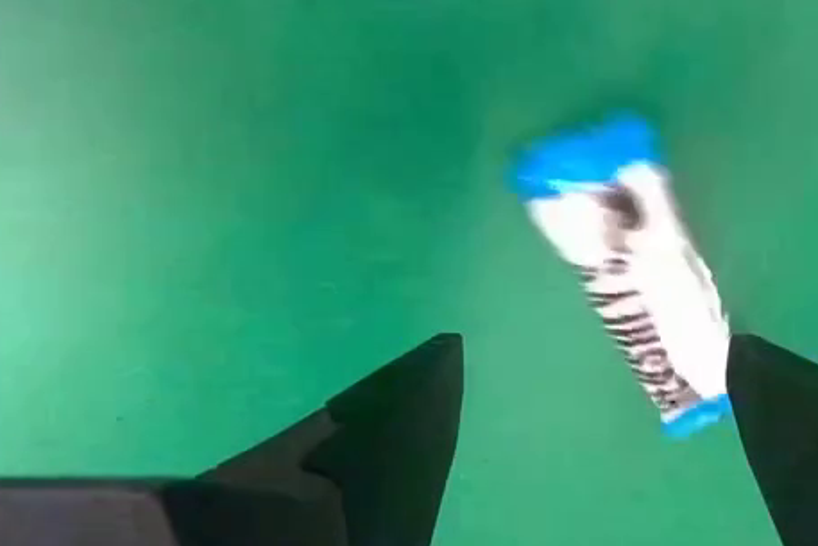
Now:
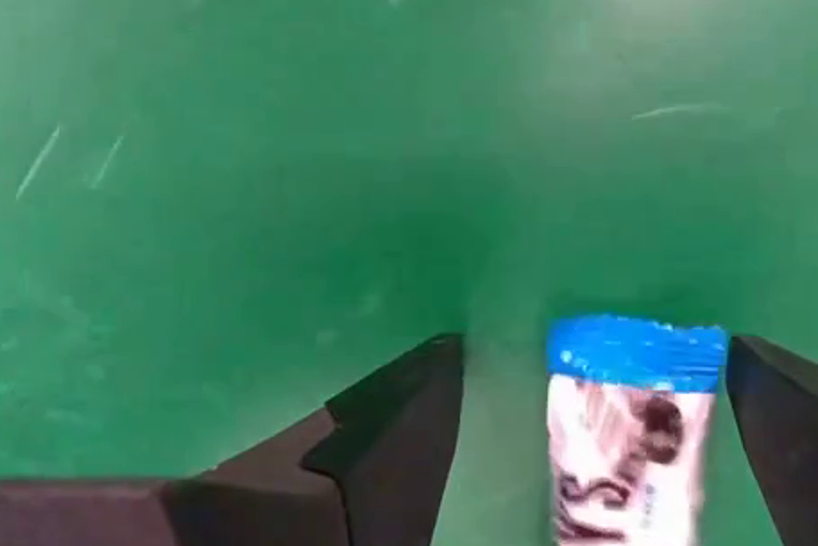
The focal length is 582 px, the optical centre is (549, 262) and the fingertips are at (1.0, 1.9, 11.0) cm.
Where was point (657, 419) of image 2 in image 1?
[622, 203]
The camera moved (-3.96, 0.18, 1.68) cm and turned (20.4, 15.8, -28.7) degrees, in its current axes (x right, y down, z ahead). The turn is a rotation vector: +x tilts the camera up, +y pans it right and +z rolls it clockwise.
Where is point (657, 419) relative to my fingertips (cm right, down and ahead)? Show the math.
In image 1: (622, 203)
Lens distortion: small
With the camera's turn undone = (622, 203) rotated by (-20.4, -15.8, 28.7) degrees = (432, 410)
Shift in x = 432 - 657 = -225 px
Pixels from centre = 432 - 549 = -117 px
Depth = (focal length * move right - pixels from centre * move ahead) / shift = (582 * (-3.96) - (-117) * 1.68) / (-225) = (-2304.72 - (-196.56)) / (-225) = -2108.16 / (-225) = 9.4 cm
Right of the camera = (x - centre x) * depth / focal length = (657 - 549) * 9.4 / 582 = 1.7 cm
Down from the camera = (y - centre y) * depth / focal length = (419 - 262) * 9.4 / 582 = 2.5 cm
From the fingertips = (right, down, depth) - fingertips = (1.7, 2.5, 9.4) - (1.0, 1.9, 11.0) = (0.7, 0.6, -1.6) cm
Between the fingers? yes
